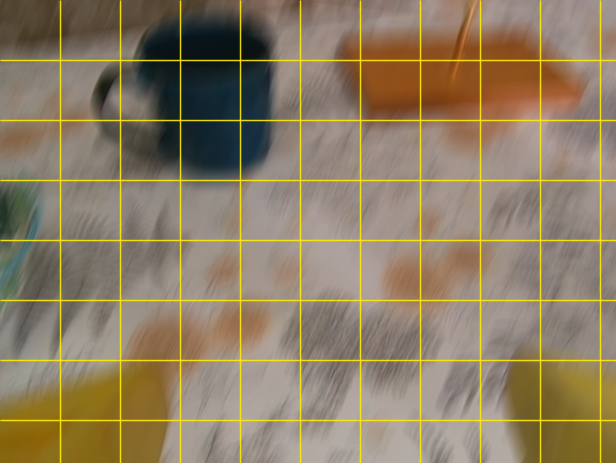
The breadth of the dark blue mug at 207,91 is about 11cm.
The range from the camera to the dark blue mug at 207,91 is 28cm.
